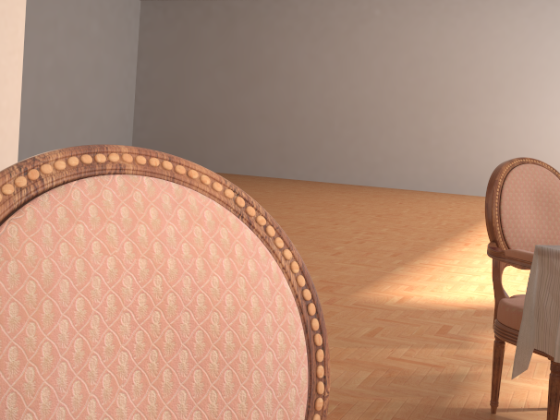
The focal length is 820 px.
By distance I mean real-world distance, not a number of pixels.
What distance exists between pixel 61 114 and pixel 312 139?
5.49 metres

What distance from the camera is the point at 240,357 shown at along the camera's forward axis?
69 cm

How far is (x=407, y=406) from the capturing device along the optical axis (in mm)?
3040

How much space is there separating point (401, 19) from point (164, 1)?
18.8 ft

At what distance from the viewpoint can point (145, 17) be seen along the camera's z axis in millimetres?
19499

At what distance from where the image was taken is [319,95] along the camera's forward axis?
18.1 m

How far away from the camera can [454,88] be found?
56.1ft

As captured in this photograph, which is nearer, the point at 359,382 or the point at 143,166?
the point at 143,166

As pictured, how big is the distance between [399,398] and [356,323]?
1212 mm

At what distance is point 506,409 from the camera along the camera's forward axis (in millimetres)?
3113

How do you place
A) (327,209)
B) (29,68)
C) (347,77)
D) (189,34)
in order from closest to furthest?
(327,209)
(29,68)
(347,77)
(189,34)

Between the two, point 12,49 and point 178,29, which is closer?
point 12,49

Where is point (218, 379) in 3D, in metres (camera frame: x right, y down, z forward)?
(-0.05, 0.14, 0.68)

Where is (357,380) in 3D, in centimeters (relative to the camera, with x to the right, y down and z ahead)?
(30, 68, 331)

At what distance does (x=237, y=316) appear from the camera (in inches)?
27.0

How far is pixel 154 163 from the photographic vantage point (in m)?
0.69

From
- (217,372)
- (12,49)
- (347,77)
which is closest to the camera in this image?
(217,372)

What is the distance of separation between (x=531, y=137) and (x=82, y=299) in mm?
16892

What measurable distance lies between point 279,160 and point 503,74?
5.10 m

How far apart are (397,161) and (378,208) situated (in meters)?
5.73

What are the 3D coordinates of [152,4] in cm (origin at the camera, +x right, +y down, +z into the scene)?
(-306, -496, 1941)

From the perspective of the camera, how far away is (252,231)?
73 cm

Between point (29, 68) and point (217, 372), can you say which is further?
point (29, 68)
